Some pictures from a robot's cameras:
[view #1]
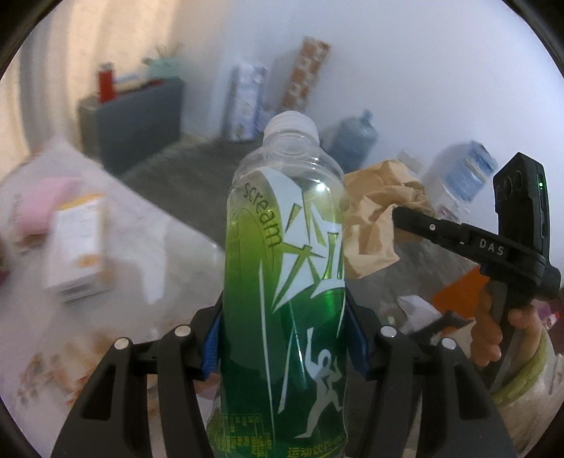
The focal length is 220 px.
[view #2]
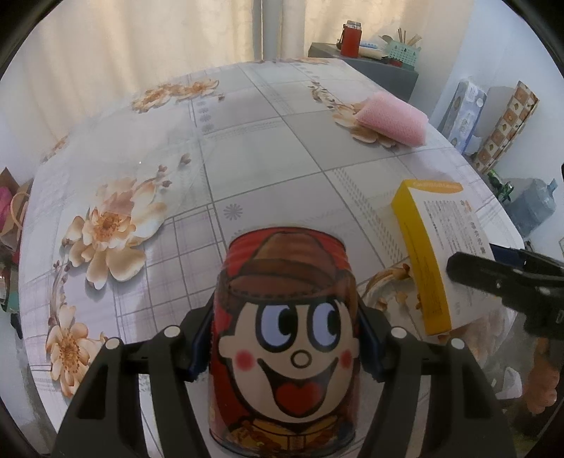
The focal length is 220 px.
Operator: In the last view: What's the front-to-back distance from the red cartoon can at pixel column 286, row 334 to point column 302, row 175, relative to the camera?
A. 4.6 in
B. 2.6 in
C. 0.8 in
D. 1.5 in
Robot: A.
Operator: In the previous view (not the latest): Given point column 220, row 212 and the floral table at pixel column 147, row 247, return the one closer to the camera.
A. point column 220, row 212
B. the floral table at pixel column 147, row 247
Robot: B.
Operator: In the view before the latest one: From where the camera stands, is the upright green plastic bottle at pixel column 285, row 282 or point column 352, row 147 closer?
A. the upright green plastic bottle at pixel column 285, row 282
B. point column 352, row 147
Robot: A.
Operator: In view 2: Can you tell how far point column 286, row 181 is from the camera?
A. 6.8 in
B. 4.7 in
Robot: A.
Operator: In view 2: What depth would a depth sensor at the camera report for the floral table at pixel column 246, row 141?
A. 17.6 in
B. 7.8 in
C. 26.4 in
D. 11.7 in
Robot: B.
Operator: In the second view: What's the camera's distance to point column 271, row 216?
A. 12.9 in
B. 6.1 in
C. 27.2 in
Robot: B.
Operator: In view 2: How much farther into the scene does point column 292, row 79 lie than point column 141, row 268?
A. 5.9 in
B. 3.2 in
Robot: A.
